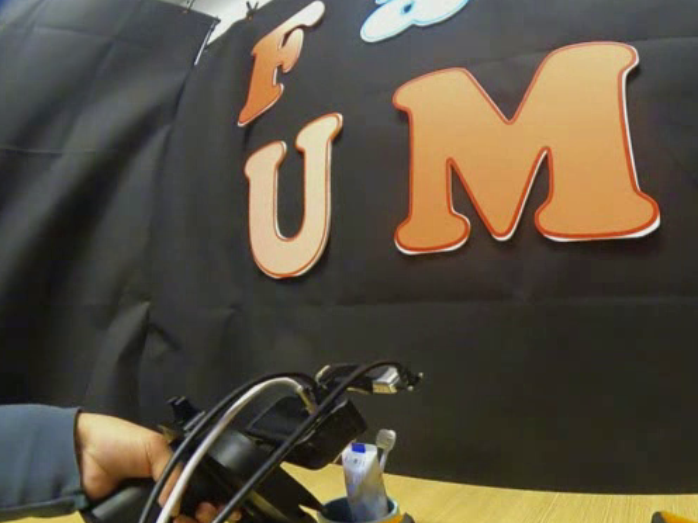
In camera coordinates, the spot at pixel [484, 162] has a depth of 20.8 in.
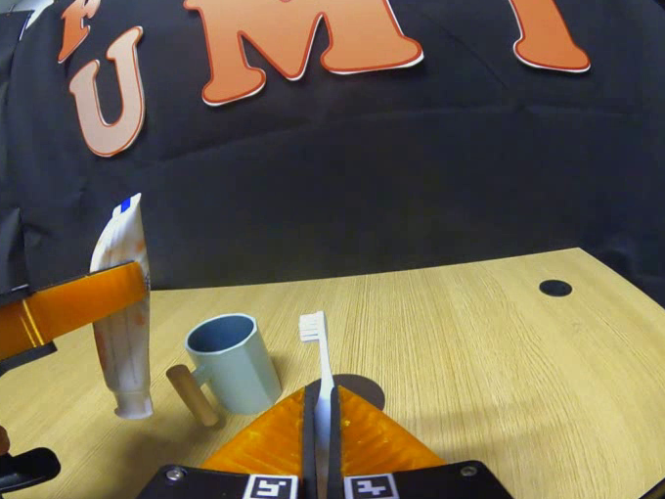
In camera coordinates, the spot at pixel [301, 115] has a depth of 16.4 in.
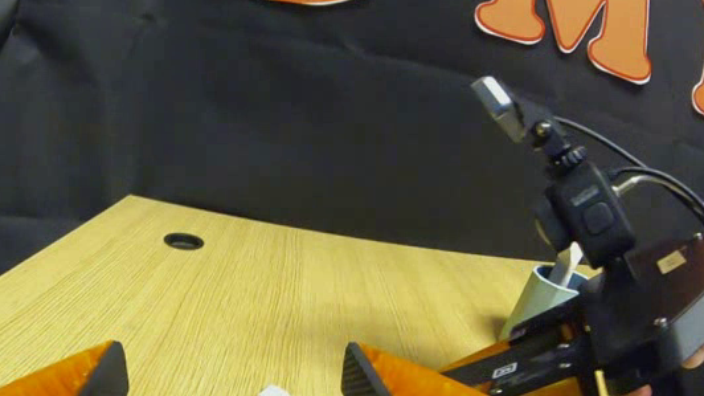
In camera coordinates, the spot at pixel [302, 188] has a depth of 28.5 in.
